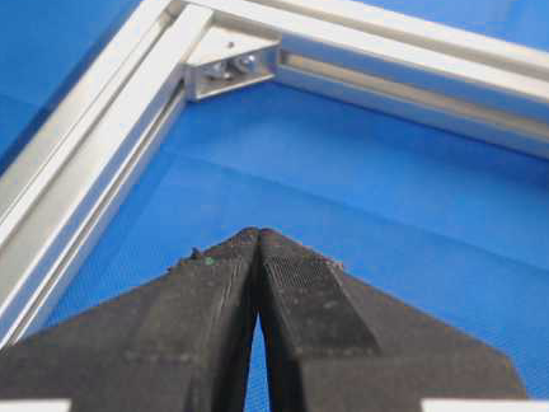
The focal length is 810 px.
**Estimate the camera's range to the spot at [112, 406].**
6.6 cm

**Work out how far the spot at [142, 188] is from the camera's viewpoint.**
28.8 cm

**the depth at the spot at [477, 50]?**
30.2 cm

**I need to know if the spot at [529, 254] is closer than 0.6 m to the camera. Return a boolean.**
true

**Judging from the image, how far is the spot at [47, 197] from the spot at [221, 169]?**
6.8 cm

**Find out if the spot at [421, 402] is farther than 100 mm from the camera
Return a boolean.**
false

